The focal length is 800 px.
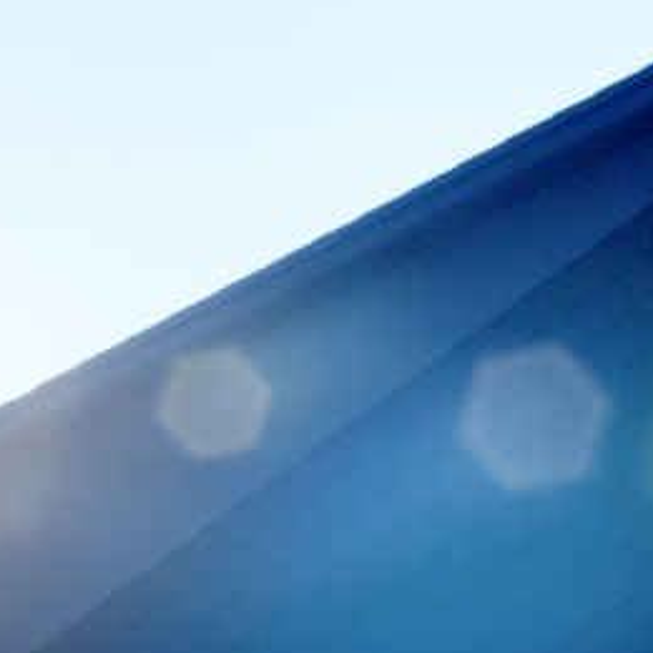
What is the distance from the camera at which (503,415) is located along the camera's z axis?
5.29 m

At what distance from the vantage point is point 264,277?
5.76 meters

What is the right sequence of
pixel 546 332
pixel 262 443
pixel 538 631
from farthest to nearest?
pixel 262 443 > pixel 546 332 > pixel 538 631

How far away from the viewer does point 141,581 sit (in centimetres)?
572

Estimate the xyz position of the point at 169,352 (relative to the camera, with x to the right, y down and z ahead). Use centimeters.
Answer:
(-114, 21, 590)

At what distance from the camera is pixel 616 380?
202 inches

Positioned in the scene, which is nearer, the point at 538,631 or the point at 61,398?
the point at 538,631

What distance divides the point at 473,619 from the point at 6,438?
3.72m

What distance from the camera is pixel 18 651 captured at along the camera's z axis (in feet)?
19.1

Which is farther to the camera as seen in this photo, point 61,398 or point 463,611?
point 61,398

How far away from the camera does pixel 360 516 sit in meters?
5.34

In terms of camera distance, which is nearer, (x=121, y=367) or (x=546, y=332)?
(x=546, y=332)

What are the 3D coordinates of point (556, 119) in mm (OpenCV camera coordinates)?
(1529, -1351, 5456)

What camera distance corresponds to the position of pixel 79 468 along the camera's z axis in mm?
6375

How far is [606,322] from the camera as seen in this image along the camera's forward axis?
17.5 feet

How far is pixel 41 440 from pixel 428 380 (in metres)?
3.21

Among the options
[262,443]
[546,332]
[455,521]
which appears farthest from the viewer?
[262,443]

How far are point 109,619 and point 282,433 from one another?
1835 millimetres

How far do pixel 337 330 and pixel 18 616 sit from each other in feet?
10.6

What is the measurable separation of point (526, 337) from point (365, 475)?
1.45 metres

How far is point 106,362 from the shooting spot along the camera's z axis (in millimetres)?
5979

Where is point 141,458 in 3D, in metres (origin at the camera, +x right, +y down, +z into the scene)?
(-1.43, 1.04, 6.20)

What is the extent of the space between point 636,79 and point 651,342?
1.72m
